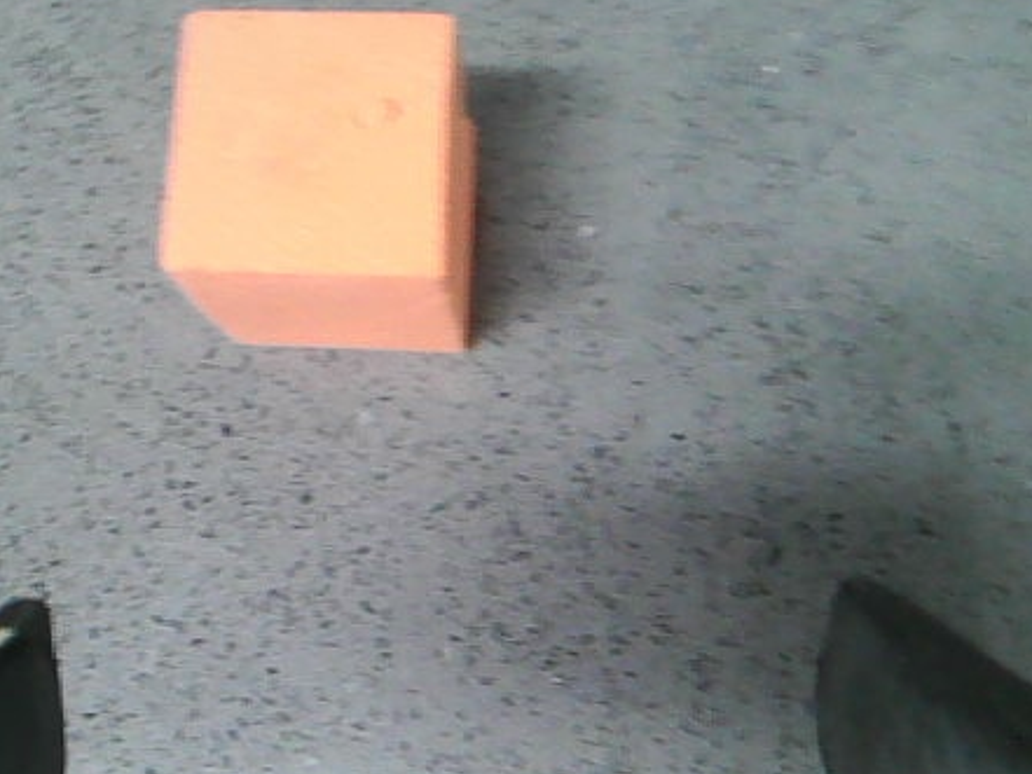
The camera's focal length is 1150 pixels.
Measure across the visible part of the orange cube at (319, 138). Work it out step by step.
Real span ≈ 8.1 cm
Endpoints: (311, 345), (324, 11)
Apparent span = √((324 − 311)² + (345 − 11)²) = 334 px
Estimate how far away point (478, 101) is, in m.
0.31
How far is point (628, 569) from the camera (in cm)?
28.0
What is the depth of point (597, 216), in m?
0.30
